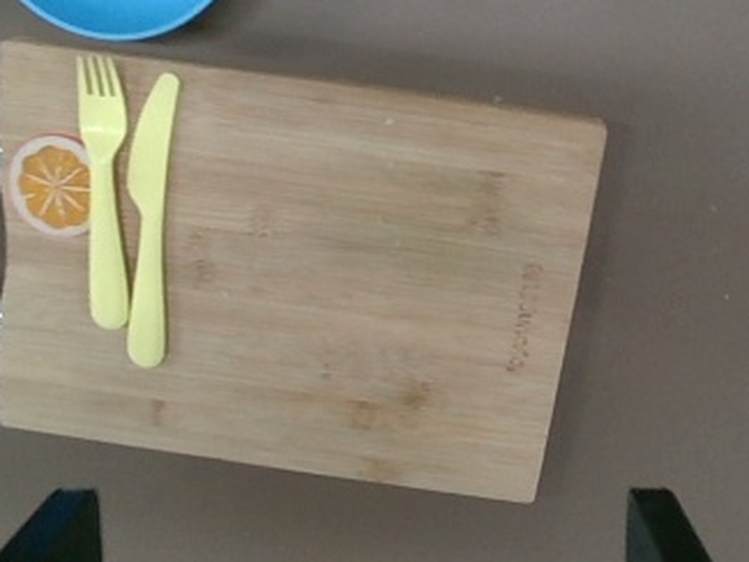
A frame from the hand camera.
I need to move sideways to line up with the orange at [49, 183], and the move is 19.5 centimeters left.
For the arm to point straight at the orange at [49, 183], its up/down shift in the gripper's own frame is 2.7 centimeters up.
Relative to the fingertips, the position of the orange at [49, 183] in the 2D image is higher.
